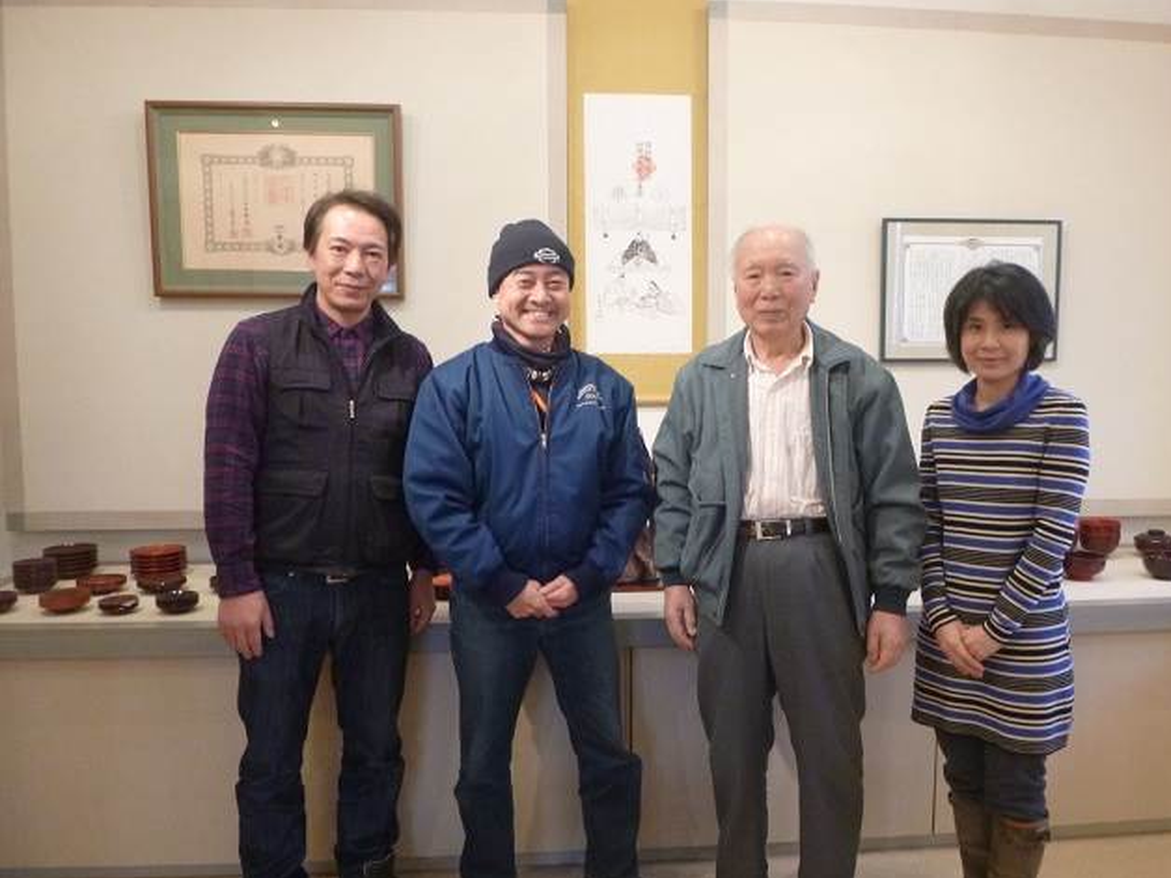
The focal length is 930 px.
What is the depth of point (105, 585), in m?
2.574
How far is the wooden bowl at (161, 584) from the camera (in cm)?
261.0
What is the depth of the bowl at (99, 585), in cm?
259.4
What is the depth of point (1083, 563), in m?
2.738
